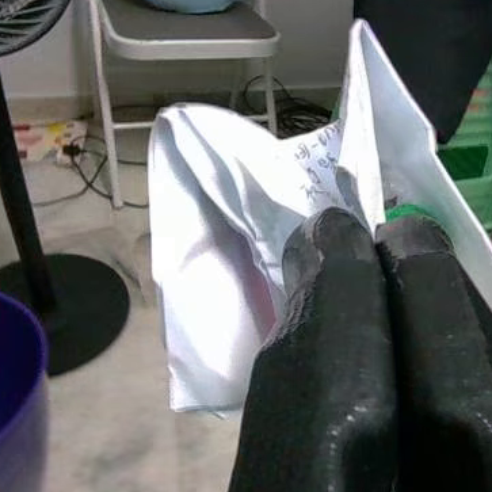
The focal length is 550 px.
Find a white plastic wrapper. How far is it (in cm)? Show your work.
Location: (232, 189)
Endpoints: (153, 258), (443, 170)
Span in pixels = √((443 - 153)² + (258 - 170)²) = 303 px
Physical span ≈ 6.6 cm
Distance = focal length · physical span / span in pixels = 550 · 6.6 / 303 = 12.0 cm
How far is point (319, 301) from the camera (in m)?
0.07
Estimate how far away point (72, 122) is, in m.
1.48
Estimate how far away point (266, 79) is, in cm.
137.3
